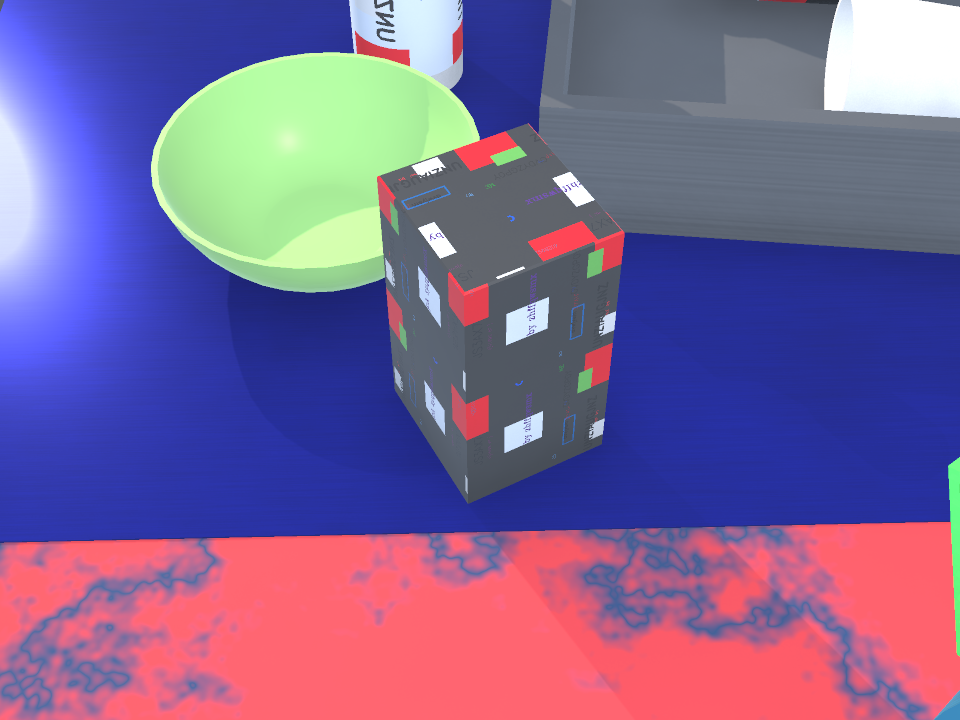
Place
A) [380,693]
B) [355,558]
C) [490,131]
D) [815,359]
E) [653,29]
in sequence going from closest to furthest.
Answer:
[380,693] → [355,558] → [815,359] → [490,131] → [653,29]

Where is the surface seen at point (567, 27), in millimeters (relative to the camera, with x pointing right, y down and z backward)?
(43, -162, -639)

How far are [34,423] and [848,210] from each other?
15.29 inches

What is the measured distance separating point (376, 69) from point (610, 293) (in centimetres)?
23.2

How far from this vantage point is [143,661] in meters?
0.502

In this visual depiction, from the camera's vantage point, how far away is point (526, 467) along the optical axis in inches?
21.63

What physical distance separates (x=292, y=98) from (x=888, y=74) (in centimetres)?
29.8

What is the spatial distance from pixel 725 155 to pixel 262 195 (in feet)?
0.758

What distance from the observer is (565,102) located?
1.974ft

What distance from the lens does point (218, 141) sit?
0.655m

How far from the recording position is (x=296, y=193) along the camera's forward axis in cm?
66.7

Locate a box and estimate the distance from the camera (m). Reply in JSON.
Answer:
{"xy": [500, 307], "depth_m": 0.466}

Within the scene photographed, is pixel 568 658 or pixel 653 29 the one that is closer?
pixel 568 658

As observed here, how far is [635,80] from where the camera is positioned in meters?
0.728

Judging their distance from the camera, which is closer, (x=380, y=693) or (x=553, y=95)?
(x=380, y=693)

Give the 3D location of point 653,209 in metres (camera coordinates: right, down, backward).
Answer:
(0.085, -0.073, -0.640)

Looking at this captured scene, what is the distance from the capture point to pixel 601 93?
0.721 metres

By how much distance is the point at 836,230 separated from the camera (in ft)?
2.095
